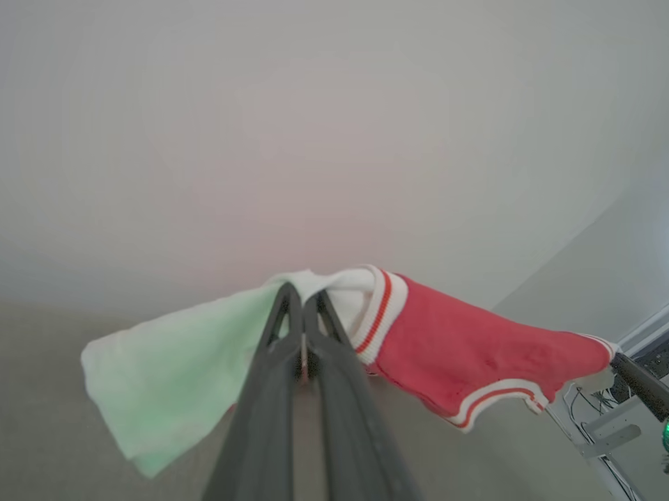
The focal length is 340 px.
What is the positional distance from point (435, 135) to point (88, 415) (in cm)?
38.7

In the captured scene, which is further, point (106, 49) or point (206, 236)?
point (206, 236)

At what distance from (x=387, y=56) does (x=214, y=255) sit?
255 millimetres

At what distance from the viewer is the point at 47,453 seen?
19.3 centimetres

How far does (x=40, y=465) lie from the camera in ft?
0.611

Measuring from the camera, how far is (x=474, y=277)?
1.798 feet

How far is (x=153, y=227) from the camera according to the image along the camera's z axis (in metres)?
0.320

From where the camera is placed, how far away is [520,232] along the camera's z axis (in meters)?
0.519

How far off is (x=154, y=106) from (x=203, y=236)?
0.134 m

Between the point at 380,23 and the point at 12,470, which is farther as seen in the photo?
the point at 380,23

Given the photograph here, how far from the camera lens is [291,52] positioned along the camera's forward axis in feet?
0.874

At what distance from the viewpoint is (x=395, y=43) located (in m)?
0.287

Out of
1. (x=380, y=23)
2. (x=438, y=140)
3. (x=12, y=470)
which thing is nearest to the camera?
(x=12, y=470)

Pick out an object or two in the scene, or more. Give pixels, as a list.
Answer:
- shirt (458, 348)

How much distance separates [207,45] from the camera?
0.242 metres

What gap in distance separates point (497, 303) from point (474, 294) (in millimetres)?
76

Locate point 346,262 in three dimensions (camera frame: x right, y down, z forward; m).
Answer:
(0.015, 0.015, 0.431)

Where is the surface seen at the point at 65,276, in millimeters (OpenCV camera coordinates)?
(-275, 27, 322)
